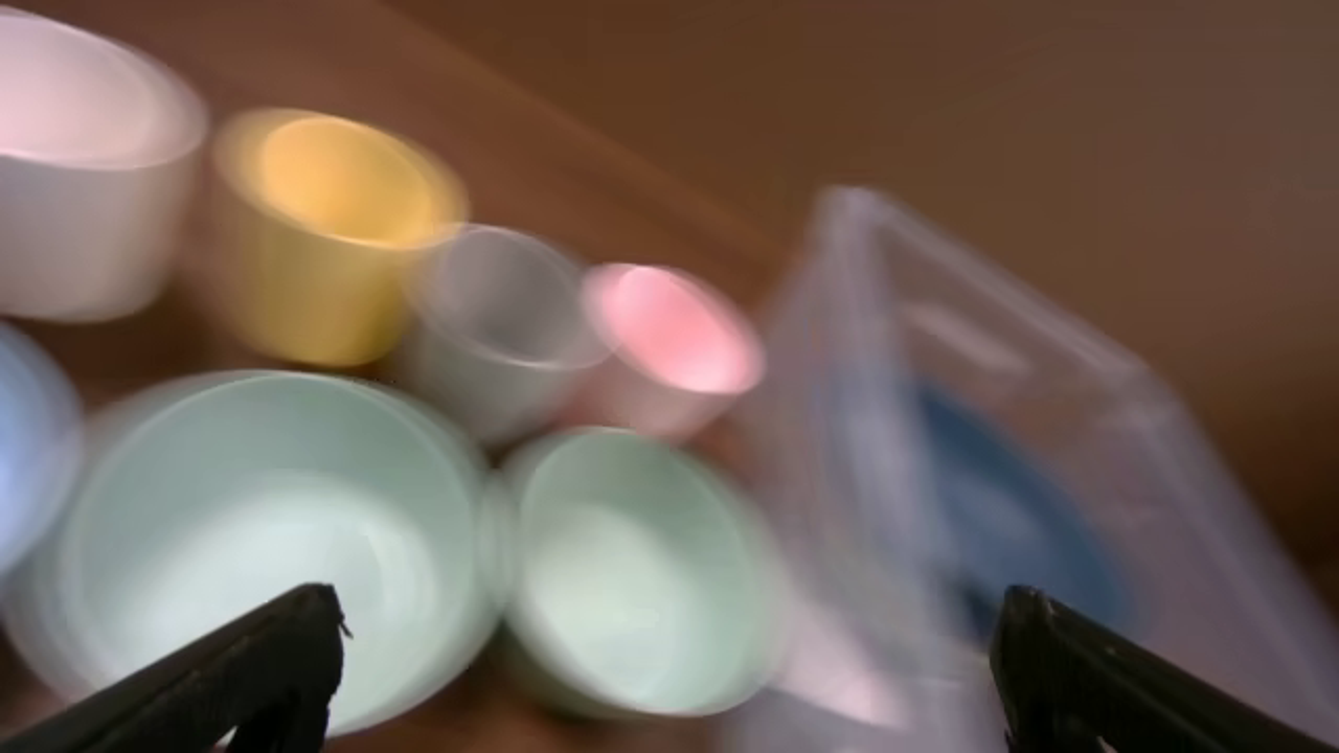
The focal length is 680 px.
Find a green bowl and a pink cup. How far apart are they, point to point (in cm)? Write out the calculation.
Green bowl: at (639, 572), depth ≈ 30.9 cm
Pink cup: at (685, 364), depth ≈ 31.1 cm
Gap across the image ≈ 9.6 cm
Depth gap = 31.1 - 30.9 = 0.2 cm
Straight-line distance = √(gap across the image² + depth gap²) = √(9.6² + 0.2²) = 9.6 cm
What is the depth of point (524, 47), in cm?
55.6
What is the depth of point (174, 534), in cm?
22.0
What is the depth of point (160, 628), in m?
0.202
